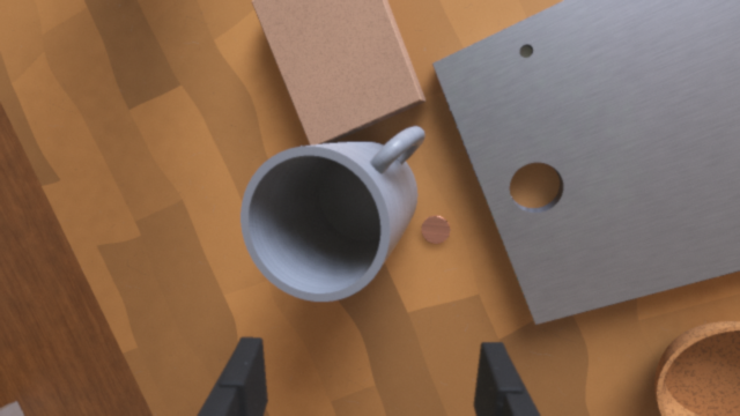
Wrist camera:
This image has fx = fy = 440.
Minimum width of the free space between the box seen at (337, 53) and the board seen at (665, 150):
14 millimetres
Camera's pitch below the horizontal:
72°
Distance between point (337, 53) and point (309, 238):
127 millimetres
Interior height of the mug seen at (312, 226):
103 millimetres
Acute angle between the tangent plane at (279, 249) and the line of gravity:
0°
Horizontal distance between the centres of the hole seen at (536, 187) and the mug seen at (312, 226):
121 millimetres
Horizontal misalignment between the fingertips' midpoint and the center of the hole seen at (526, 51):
133 millimetres
